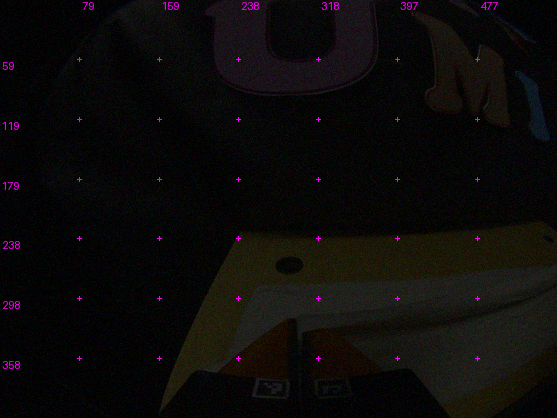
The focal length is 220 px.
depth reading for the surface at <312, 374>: 0.07 m
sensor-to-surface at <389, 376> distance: 0.05 m
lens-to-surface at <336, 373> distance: 0.07 m
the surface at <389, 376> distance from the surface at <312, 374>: 0.03 m
